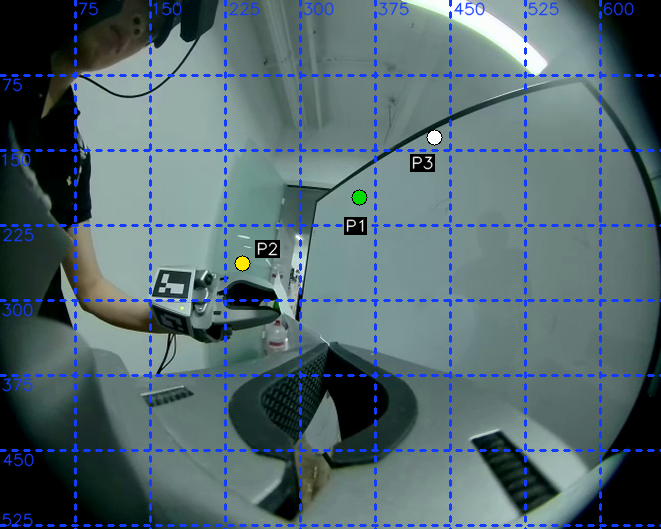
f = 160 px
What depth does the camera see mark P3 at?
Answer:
Depth: 0.287 meters.
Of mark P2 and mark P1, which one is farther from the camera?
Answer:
It's mark P2.
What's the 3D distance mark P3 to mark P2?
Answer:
Just about 1.607 meters.
